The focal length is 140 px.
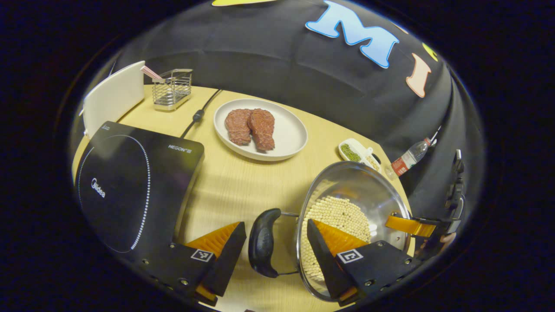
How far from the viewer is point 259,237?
0.10 m

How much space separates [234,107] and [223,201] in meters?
0.27

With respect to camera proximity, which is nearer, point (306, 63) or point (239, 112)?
point (239, 112)

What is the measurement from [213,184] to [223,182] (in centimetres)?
1.6

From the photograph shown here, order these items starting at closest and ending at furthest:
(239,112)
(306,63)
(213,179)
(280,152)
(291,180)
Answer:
(213,179) < (291,180) < (280,152) < (239,112) < (306,63)

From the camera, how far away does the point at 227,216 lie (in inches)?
6.88

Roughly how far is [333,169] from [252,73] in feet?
1.45

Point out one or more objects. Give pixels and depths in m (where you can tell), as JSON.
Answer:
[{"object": "cooktop", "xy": [129, 190]}, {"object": "steel pot", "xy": [353, 225], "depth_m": 0.213}]

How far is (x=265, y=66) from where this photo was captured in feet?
1.21

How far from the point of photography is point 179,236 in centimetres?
12.3

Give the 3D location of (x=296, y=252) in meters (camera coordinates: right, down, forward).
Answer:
(0.017, 0.095, 0.098)

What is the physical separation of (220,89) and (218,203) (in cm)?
47.2

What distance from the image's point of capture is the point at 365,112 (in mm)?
506

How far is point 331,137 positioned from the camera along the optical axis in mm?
432

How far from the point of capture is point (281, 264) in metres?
0.14

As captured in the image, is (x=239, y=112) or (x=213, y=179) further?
(x=239, y=112)

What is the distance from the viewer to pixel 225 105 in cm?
30.5

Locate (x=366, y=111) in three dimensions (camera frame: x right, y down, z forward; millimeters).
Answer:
(406, -249, 501)
